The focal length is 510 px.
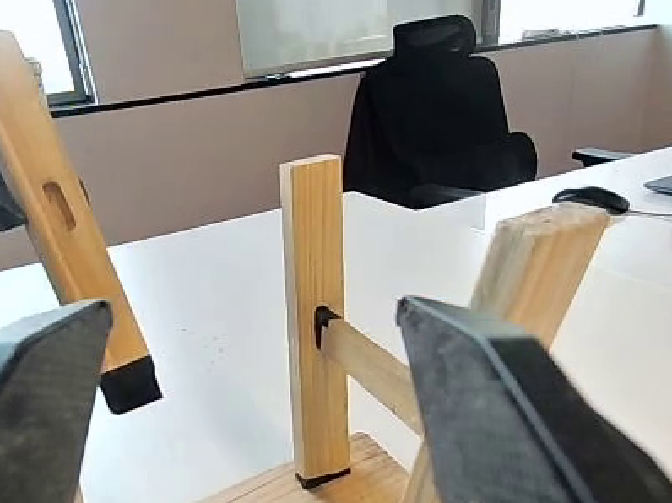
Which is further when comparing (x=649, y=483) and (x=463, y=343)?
(x=463, y=343)

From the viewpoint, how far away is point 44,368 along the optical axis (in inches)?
2.85

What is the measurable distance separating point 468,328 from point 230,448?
371mm

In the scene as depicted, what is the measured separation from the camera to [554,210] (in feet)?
0.562

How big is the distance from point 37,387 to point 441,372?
0.209 feet

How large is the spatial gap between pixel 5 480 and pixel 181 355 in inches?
19.65

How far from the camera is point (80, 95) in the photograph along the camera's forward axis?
1417 mm

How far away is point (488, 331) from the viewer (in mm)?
80

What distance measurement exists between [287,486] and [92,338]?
279mm

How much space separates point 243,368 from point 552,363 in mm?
462

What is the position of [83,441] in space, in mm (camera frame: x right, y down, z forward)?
(-44, 33, 84)

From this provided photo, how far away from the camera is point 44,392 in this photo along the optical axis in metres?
0.072

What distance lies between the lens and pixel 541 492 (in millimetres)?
62

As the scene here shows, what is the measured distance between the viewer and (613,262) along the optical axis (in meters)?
0.675

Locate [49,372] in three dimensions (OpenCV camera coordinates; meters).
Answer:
(-0.044, 0.019, 0.074)

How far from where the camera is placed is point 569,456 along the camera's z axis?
6.1 centimetres

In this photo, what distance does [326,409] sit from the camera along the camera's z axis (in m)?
0.319

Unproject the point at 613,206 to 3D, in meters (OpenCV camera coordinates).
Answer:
(0.411, -0.065, 0.831)

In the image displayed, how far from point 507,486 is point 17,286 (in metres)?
0.833
